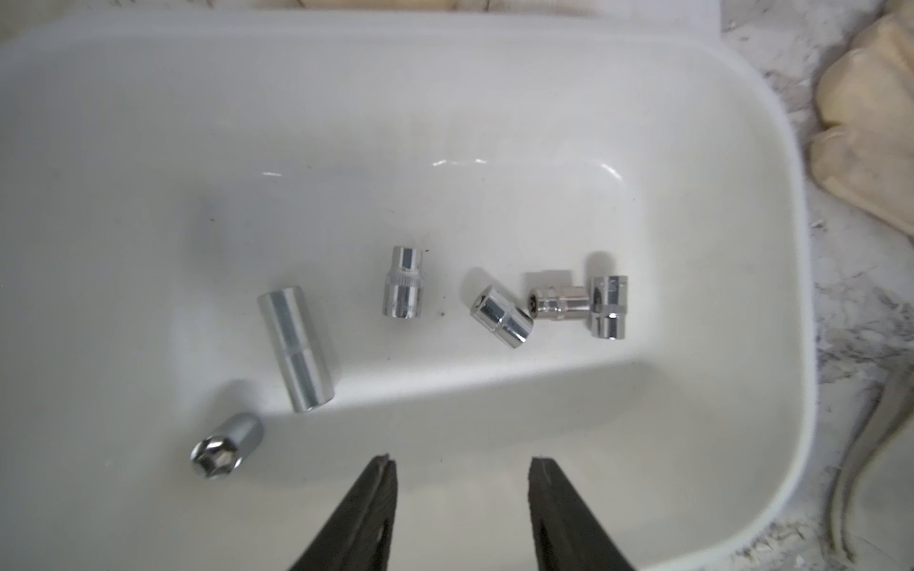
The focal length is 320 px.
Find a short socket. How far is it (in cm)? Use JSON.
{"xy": [403, 289], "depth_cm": 14.9}
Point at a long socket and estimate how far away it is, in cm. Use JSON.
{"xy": [295, 351], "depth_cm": 13.4}
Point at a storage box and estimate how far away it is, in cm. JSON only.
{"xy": [771, 148], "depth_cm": 10.8}
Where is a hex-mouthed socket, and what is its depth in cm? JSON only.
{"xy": [225, 447], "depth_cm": 13.1}
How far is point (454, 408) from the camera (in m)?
0.15
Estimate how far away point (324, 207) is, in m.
0.14
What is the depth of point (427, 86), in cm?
11.1
